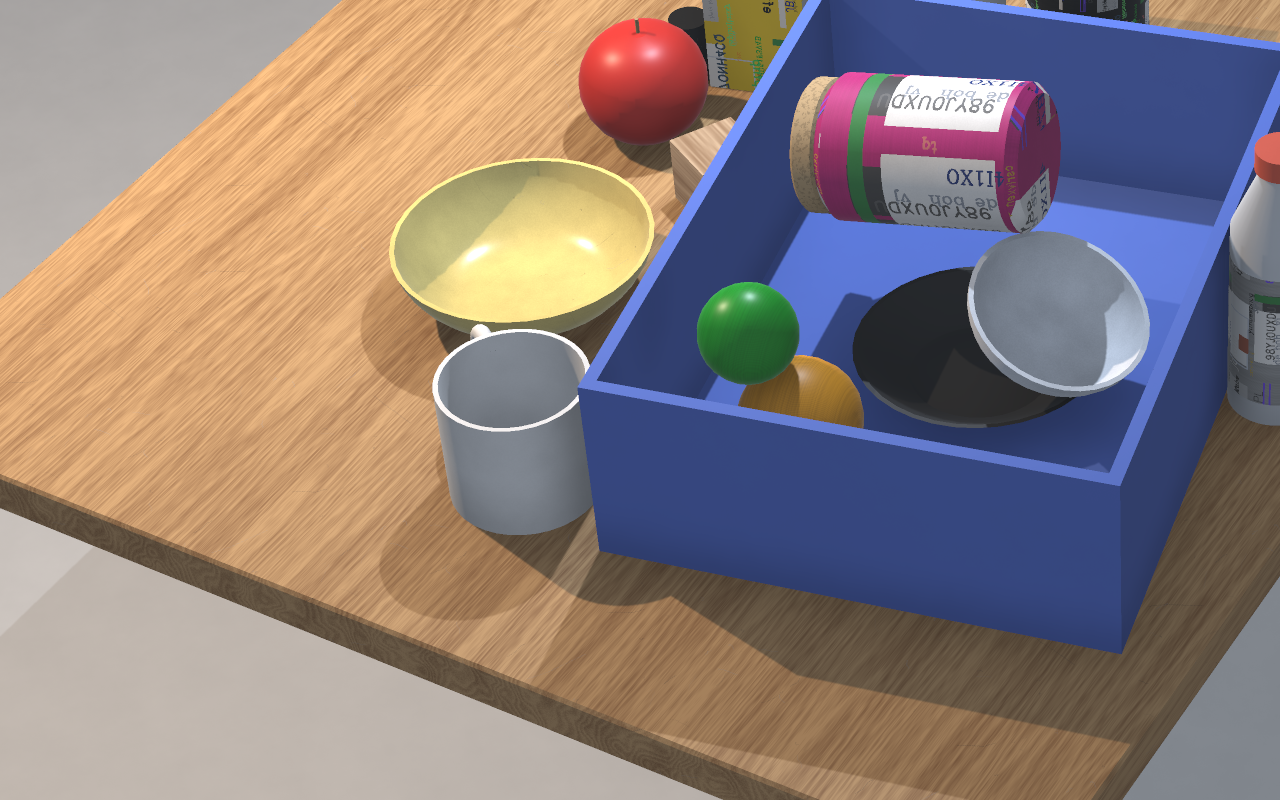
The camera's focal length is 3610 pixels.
> The spot at 1134,768 and the bowl at pixel 523,245: which of them is farther from the lens? Reply in plain English.
The bowl at pixel 523,245 is the more distant one.
> Please tell me the depth of the mug at pixel 514,461 as seen from the camera. Reply in plain English.
About 6.6 feet from the camera.
> Of the two, the spot at 61,563 and the spot at 194,493, which one is farther back? Reply in plain English.
The spot at 61,563.
> What's the distance between the bowl at pixel 523,245 and the jar at pixel 926,151? Reply in plain English.
I'd say 1.0 feet.
> How much more distant than the jar at pixel 926,151 is the spot at 494,24? Reply in plain English.
It's 1.3 feet farther away.
